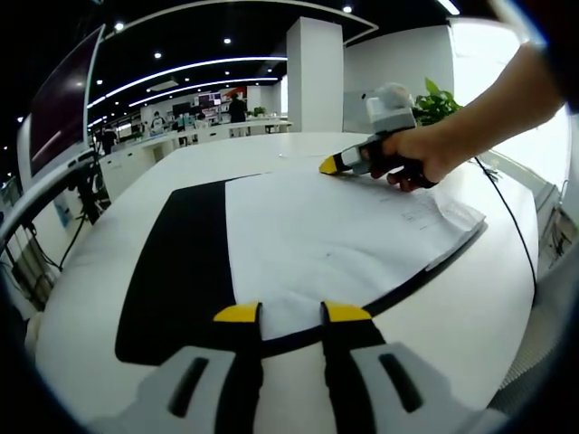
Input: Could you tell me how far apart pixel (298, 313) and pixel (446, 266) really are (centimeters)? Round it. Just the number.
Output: 16
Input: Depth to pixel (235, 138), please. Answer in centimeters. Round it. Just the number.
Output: 89
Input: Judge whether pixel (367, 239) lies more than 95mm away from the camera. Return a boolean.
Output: true
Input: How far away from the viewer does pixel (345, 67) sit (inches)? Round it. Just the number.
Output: 117
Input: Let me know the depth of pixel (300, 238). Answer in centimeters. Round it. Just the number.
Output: 18
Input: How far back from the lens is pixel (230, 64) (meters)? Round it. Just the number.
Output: 4.20
